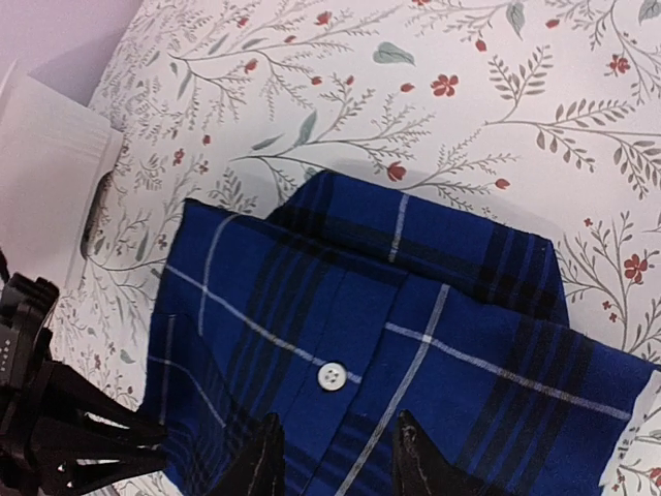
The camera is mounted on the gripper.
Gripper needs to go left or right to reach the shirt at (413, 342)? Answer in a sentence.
For alignment with the shirt at (413, 342), the direction of travel is right.
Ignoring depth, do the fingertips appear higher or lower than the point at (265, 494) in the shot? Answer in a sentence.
The fingertips are higher in the shot.
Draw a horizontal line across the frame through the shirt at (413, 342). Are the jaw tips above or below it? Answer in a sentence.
In the frame, the jaw tips are below the shirt at (413, 342).
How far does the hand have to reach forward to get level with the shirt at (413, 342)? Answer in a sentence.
The forward distance from the fingertips along the approach axis to the shirt at (413, 342) is 43 mm.
